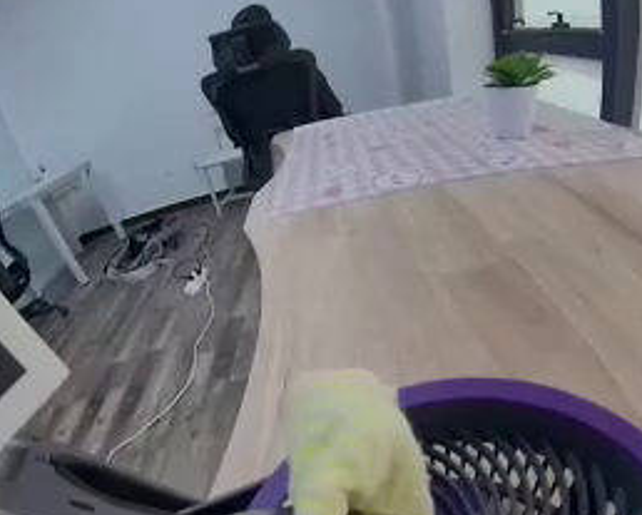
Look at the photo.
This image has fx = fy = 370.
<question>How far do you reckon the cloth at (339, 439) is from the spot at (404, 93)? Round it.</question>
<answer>Roughly 2.9 metres</answer>
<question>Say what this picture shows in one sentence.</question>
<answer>A pale yellow, soft-looking item is at the edge of a purple basket on a wooden table, with a potted plant and an office chair farther back.</answer>
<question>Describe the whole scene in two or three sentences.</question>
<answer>A light wooden table with a curved edge fills much of the view, with a purple slatted basket and a pale yellow, soft-looking item in the foreground. Farther along the table, a green plant in a white pot stands by a checked cloth, and a black office chair is at the far end. To the left, cables lie on a grey wood-look floor near a white desk.</answer>
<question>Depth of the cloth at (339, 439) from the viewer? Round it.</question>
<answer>Roughly 0.1 metres</answer>
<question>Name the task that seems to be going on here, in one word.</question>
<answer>Tidying</answer>
